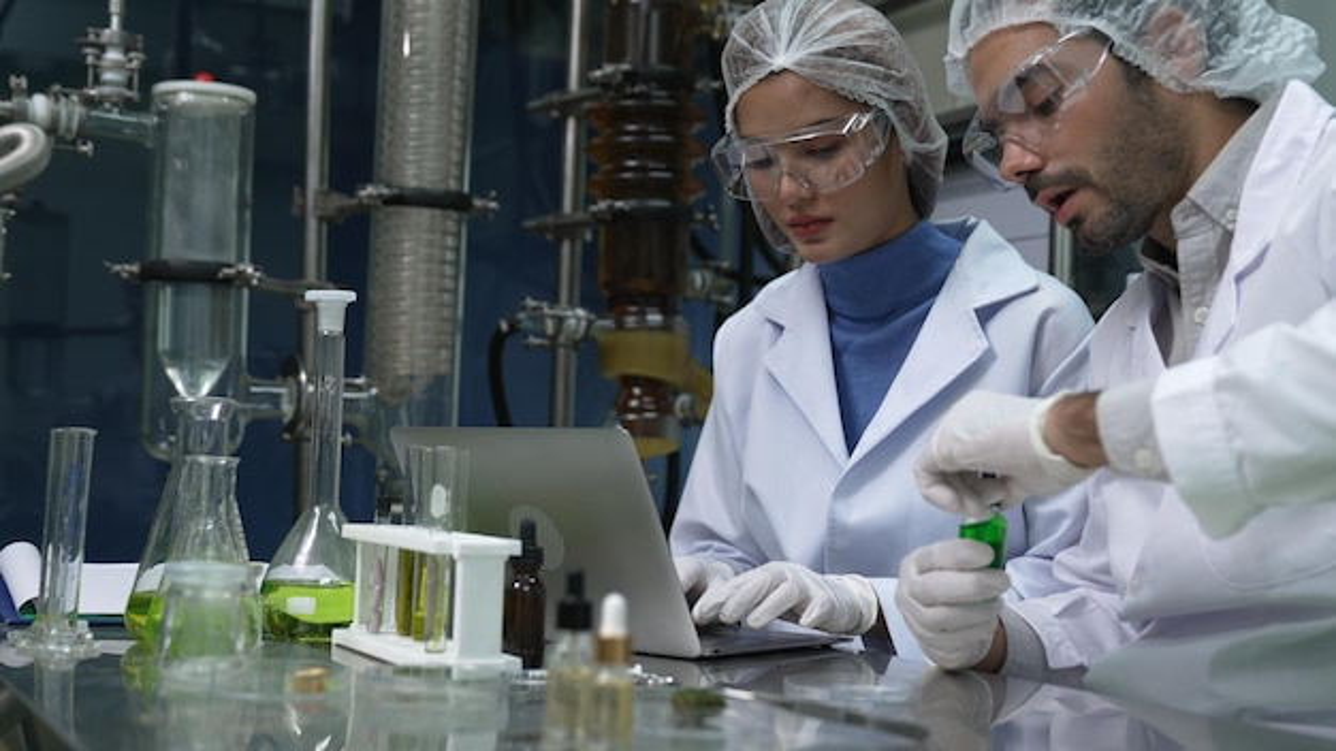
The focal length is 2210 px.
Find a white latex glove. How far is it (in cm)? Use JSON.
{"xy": [792, 600], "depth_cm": 171.7}
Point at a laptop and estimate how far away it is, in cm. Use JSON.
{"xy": [592, 525], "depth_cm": 166.4}
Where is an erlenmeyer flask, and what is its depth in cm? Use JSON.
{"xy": [165, 528], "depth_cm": 161.5}
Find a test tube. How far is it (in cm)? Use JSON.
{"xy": [438, 517], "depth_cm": 153.1}
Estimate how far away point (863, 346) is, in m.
2.12
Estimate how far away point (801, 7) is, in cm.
206.0
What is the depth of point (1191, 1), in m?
1.75
